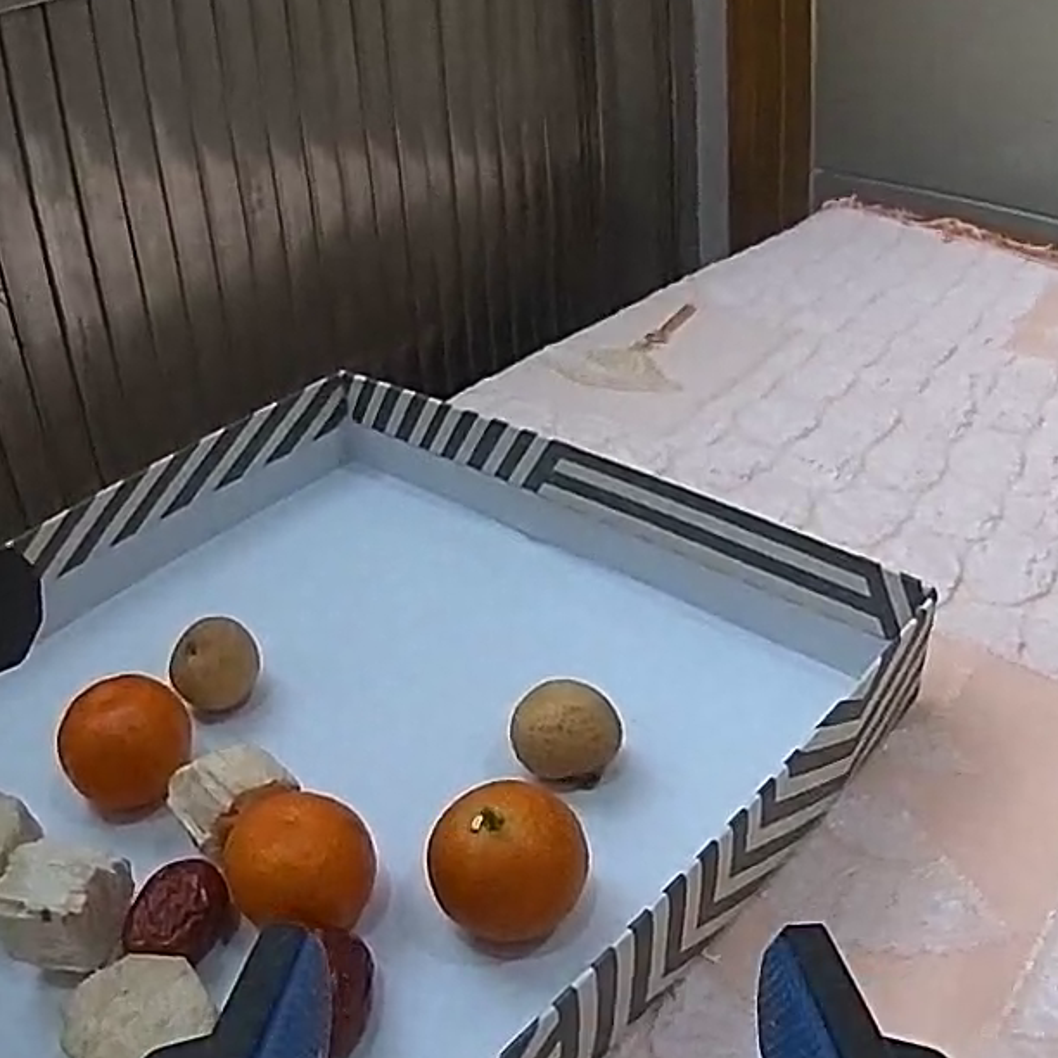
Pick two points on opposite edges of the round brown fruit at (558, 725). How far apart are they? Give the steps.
Physical span ≈ 2.5 cm
Edges: (526, 693), (603, 770)
Span in pixels = √((603 − 526)² + (770 − 693)²) = 109 px
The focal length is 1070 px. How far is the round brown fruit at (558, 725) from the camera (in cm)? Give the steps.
Depth = focal length × physical span / span in pixels = 1070 × 2.5 / 109 = 24.5 cm
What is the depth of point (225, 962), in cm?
21.4
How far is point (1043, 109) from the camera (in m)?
0.633
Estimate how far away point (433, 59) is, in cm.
51.3
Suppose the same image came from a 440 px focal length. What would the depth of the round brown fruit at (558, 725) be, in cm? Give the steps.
Depth = focal length × physical span / span in pixels = 440 × 2.5 / 109 = 10.1 cm
